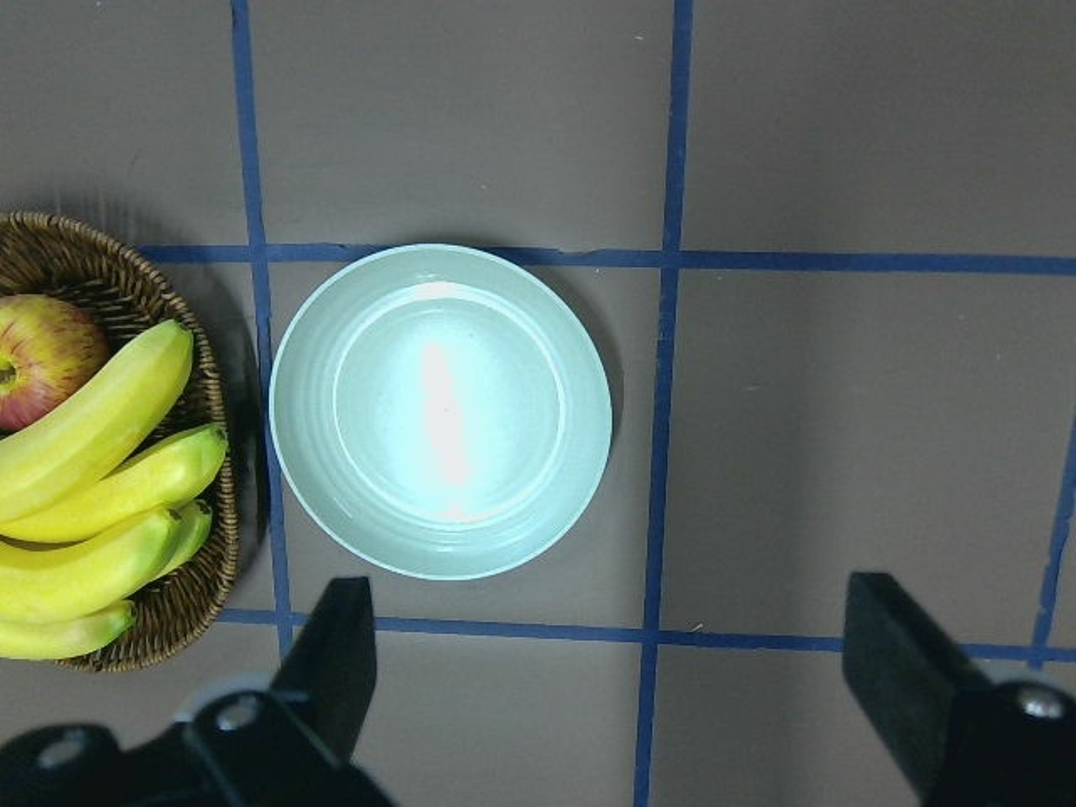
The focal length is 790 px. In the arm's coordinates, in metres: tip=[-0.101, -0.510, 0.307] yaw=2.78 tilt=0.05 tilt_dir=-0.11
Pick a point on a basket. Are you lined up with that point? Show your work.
Basket: pixel (54, 256)
Where the gripper would land: (606, 353)
Offset right in the image ≈ -0.314 m
Offset up in the image ≈ 0.061 m
Image right, in the arm's axes = (cos(yaw), sin(yaw)) = (cos(2.78), sin(2.78)) = (-0.935, 0.354)
Image up, in the arm's axes = (-sin(yaw), cos(yaw)) = (-0.354, -0.935)
Move = offset right × image right + offset up × image up = -0.314 × (-0.935, 0.354) + 0.061 × (-0.354, -0.935) = (0.272, -0.168) m
Target = tip + move = (-0.101, -0.510) + (0.272, -0.168) = (0.171, -0.678) m
Distance to move = √(0.272² + (-0.168)²) = 0.320 m
Lined up (within 0.02 m)? 0.320 ≥ 0.02, so no
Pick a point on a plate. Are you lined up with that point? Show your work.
Plate: pixel (443, 412)
Where the gripper would land: (606, 353)
Offset right in the image ≈ -0.096 m
Offset up in the image ≈ -0.033 m
Image right, in the arm's axes = (cos(yaw), sin(yaw)) = (cos(2.78), sin(2.78)) = (-0.935, 0.354)
Image up, in the arm's axes = (-sin(yaw), cos(yaw)) = (-0.354, -0.935)
Move = offset right × image right + offset up × image up = -0.096 × (-0.935, 0.354) + (-0.033) × (-0.354, -0.935) = (0.101, -0.003) m
Target = tip + move = (-0.101, -0.510) + (0.101, -0.003) = (0.000, -0.513) m
Distance to move = √(0.101² + (-0.003)²) = 0.101 m
Lined up (within 0.02 m)? 0.101 ≥ 0.02, so no
